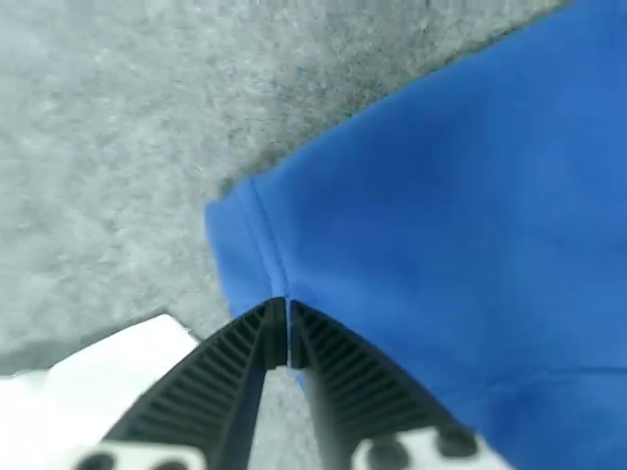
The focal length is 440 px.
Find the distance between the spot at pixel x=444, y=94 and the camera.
17.4 centimetres
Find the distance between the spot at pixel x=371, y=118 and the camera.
17.6 centimetres
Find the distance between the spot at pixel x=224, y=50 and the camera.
19.7 centimetres
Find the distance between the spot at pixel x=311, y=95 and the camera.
19.4 centimetres
